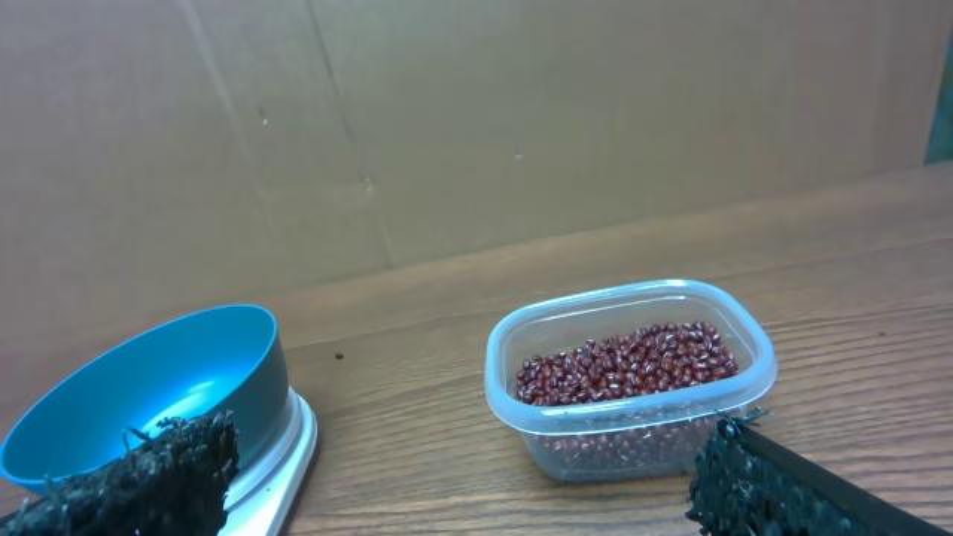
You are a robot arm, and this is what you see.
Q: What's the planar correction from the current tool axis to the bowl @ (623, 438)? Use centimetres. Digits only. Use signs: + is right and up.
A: [7.9, -11.7]
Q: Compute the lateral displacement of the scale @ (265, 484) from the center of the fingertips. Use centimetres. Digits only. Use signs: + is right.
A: -13.6
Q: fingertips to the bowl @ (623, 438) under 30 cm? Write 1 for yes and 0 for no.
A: 1
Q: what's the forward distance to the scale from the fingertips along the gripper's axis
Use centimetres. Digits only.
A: 15.3
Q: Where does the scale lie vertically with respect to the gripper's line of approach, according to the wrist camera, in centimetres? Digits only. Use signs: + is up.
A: -18.9
